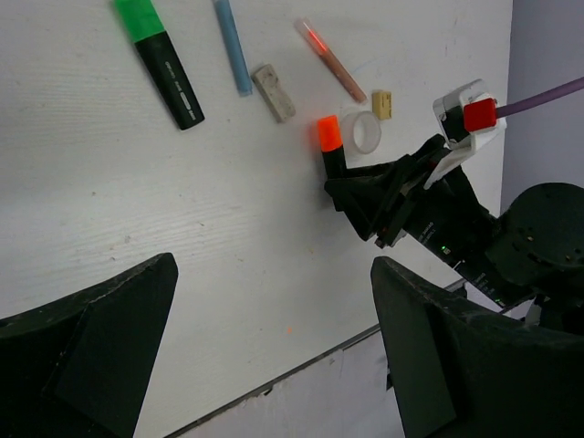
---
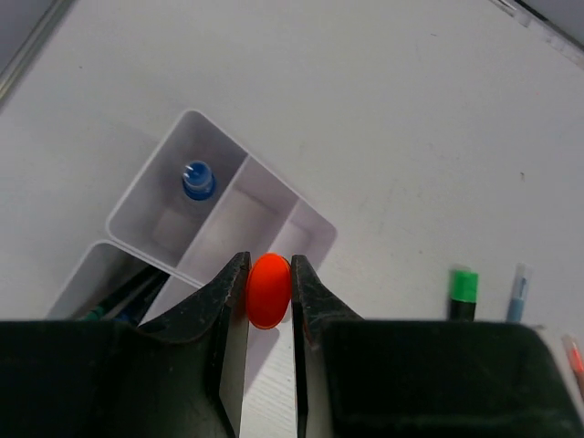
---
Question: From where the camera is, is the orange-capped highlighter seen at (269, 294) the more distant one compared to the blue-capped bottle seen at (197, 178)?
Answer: no

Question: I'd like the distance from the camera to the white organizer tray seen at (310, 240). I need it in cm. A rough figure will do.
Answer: approx. 37cm

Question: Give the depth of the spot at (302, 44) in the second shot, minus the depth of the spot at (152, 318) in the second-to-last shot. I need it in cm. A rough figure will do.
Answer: 26cm

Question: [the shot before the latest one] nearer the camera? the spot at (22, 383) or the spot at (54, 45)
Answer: the spot at (22, 383)

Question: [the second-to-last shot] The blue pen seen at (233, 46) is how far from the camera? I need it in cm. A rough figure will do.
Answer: approx. 32cm

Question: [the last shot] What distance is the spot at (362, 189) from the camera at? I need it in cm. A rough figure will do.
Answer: approx. 39cm

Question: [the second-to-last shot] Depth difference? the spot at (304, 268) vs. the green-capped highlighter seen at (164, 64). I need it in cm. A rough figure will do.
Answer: approx. 14cm

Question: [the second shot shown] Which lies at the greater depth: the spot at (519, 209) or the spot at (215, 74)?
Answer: the spot at (519, 209)

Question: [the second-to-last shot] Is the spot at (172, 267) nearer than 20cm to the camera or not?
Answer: yes

